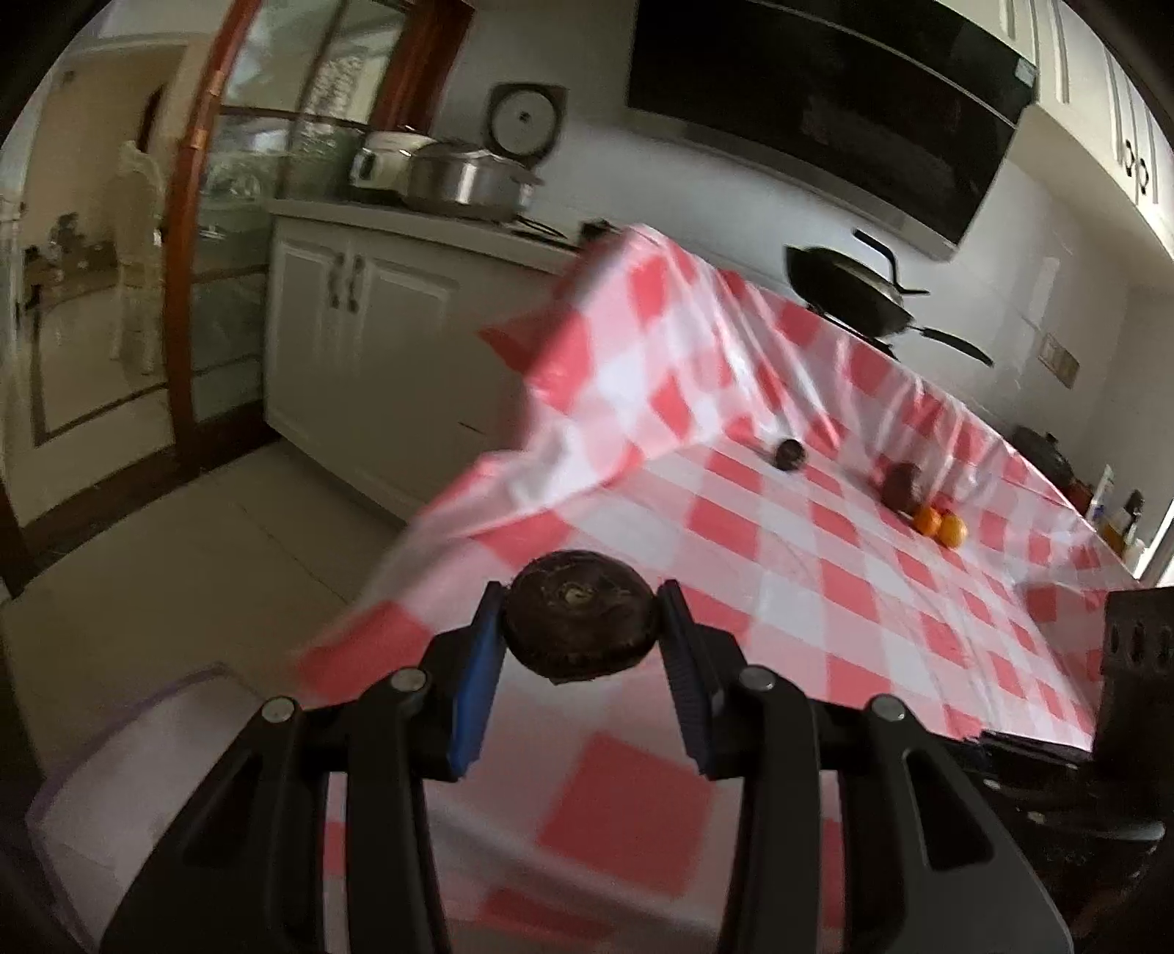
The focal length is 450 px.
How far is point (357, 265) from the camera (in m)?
0.786
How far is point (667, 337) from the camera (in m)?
0.357
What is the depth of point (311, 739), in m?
0.062
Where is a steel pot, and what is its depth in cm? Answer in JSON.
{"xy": [462, 180], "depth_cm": 81.3}
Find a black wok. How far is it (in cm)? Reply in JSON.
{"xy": [829, 279], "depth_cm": 67.2}
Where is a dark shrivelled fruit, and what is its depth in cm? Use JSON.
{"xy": [580, 614], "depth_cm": 10.5}
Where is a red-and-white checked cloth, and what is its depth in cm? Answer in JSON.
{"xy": [666, 372], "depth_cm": 37.3}
